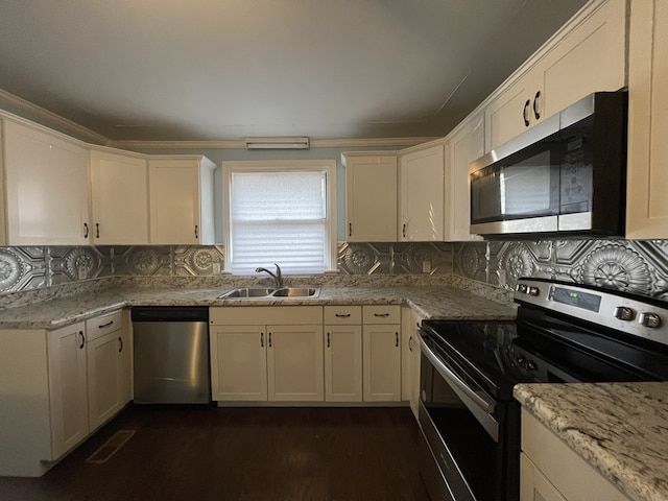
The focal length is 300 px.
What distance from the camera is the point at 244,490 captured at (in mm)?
1639

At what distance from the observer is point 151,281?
9.87 ft

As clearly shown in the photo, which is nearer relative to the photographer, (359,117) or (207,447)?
(207,447)

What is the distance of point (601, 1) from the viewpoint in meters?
0.98

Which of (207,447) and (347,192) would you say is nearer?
(207,447)

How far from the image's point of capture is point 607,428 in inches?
26.4

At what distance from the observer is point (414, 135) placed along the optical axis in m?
2.92

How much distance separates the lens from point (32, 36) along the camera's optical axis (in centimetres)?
153

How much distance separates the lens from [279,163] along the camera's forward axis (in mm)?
3027

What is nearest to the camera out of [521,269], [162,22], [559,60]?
[559,60]

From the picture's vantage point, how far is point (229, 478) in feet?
5.62

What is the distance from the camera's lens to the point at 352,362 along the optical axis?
237cm

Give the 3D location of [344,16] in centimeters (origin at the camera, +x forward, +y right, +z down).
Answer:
(141, 5, -112)

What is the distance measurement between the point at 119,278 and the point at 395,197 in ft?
9.36

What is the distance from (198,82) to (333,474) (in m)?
2.60

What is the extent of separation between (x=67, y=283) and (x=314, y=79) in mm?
2642

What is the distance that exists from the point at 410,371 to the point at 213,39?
2478mm

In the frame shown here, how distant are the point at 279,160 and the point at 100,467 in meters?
2.71

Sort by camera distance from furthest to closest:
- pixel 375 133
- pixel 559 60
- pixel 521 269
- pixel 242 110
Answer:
pixel 375 133
pixel 242 110
pixel 521 269
pixel 559 60

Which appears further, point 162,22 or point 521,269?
point 521,269

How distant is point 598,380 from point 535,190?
0.69 meters

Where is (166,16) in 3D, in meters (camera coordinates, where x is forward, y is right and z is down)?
(1.39, -0.79, -1.10)

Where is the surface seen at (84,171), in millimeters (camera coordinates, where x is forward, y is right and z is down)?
(2389, -2023, -638)
